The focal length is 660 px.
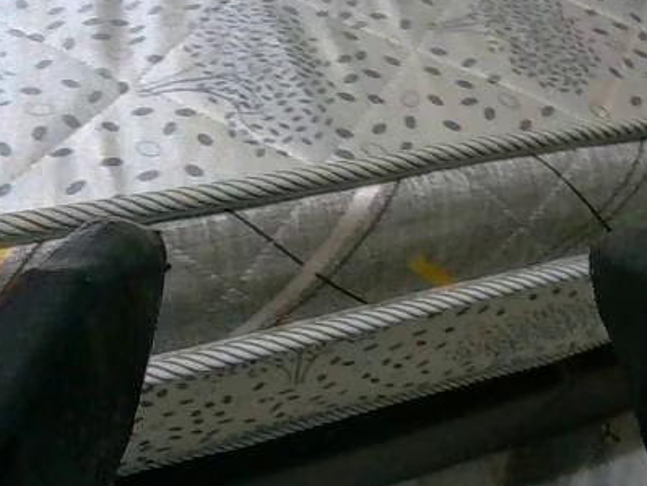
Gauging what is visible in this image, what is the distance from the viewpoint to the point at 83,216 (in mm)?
255

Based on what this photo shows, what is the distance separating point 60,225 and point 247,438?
199 mm

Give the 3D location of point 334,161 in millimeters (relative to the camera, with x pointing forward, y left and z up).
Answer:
(290, -5, 36)

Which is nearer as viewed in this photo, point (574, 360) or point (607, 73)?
point (607, 73)

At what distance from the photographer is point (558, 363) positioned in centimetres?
48.3

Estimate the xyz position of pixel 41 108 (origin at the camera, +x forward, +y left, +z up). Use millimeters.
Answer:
(286, 122, 58)

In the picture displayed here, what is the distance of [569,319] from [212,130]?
9.76 inches

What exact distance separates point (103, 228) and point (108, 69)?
0.238 m

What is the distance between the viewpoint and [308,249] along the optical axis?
284mm

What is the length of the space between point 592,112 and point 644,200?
0.052 metres

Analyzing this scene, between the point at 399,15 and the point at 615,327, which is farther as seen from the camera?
the point at 399,15

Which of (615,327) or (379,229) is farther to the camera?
(379,229)

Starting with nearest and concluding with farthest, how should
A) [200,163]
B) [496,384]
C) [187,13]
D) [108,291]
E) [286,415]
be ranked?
[108,291]
[200,163]
[187,13]
[286,415]
[496,384]

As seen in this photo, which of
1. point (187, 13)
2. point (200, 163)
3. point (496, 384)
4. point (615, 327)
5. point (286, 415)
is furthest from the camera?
point (496, 384)

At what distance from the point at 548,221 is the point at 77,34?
0.808 ft

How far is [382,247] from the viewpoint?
0.972ft

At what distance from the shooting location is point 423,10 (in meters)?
0.365

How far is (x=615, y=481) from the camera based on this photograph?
0.685 meters

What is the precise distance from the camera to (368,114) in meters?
0.311

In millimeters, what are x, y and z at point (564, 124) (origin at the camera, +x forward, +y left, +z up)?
(326, -120, 59)

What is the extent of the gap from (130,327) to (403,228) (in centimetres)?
21.9

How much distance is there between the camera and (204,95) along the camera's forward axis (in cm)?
30.3

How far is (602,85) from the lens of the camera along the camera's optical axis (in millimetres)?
349
